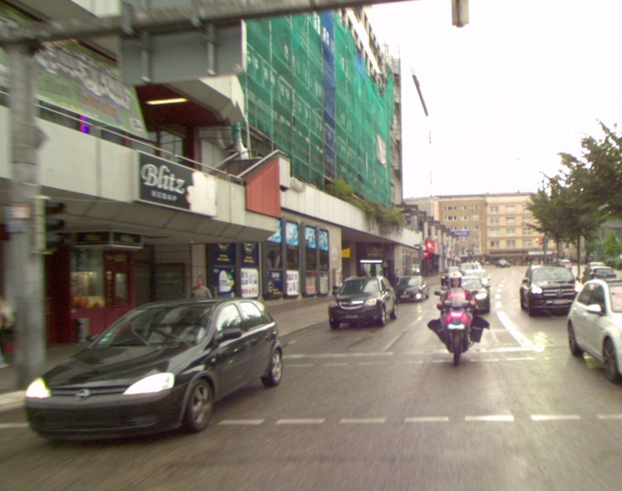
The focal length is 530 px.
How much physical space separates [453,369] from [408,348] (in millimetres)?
3526

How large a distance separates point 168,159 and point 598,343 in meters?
10.9

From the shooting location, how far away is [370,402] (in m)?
7.17

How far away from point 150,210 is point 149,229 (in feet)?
2.19

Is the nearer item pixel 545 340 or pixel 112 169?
pixel 545 340

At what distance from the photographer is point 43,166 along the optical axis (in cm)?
1103

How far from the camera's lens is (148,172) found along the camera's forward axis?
13578 millimetres

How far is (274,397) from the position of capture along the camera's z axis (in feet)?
26.7

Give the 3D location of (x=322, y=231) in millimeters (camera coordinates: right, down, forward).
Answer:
(877, -703, 30003)

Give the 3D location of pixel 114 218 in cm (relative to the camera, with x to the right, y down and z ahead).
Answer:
(-398, -51, 1280)

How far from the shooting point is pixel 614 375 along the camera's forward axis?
20.6 ft

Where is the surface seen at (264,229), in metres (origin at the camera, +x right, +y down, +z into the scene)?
(-1.30, -0.47, 18.29)

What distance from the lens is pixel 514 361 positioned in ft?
30.3

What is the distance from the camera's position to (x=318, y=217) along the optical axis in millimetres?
29510

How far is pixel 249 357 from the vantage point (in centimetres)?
731

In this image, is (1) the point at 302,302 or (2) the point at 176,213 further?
(1) the point at 302,302

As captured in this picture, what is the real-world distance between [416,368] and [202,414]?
4639mm

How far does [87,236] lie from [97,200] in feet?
7.40

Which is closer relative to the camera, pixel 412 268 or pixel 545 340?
pixel 545 340

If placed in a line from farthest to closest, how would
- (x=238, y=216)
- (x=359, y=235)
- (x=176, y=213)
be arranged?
(x=359, y=235), (x=238, y=216), (x=176, y=213)

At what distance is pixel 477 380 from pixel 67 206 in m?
8.43

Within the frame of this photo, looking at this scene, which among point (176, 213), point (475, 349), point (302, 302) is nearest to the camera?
point (475, 349)

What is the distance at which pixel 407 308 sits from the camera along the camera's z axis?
84.3 feet
